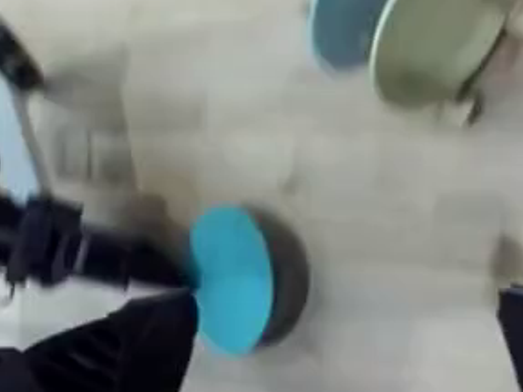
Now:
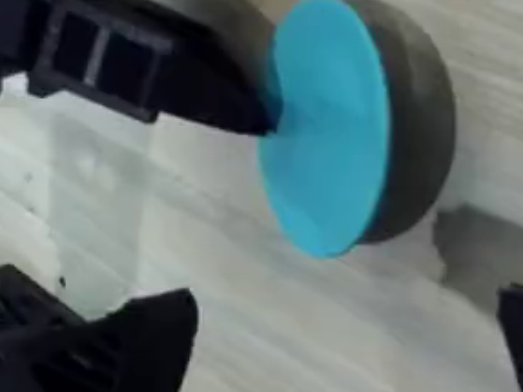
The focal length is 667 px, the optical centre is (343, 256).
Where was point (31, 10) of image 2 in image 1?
[51, 235]
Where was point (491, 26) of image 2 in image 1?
[315, 206]
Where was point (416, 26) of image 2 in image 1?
[275, 213]
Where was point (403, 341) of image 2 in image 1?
out of view
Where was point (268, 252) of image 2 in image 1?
[203, 375]
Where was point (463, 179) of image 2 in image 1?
[318, 290]
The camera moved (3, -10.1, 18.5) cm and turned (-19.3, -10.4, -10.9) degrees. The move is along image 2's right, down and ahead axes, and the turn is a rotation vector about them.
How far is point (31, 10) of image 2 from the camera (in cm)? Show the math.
Same point in image 1: (51, 235)
Lens distortion: small
Corrected for the turn = (51, 235) rotated by (19.3, 10.4, 10.9) degrees = (200, -38)
Shift in x = 200 - 31 = 169 px
Pixels from centre = 200 - 343 = -143 px
Depth = (focal length * move right - pixels from centre * move ahead) / shift = (667 * 3 - (-143) * 18.5) / 169 = (2001 - (-2645.5)) / 169 = 4646.5 / 169 = 27.5 cm
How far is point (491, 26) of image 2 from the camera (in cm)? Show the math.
Same point in image 1: (315, 206)
Lens distortion: small
Corrected for the turn = (315, 206) rotated by (19.3, 10.4, 10.9) degrees = (474, -29)
Shift in y = -29 - 26 = -55 px
Pixels from centre = -29 - 256 = -285 px
Depth = (focal length * move down - pixels from centre * move ahead) / shift = (667 * (-10.1) - (-285) * 18.5) / (-55) = (-6736.7 - (-5272.5)) / (-55) = -1464.2 / (-55) = 26.6 cm
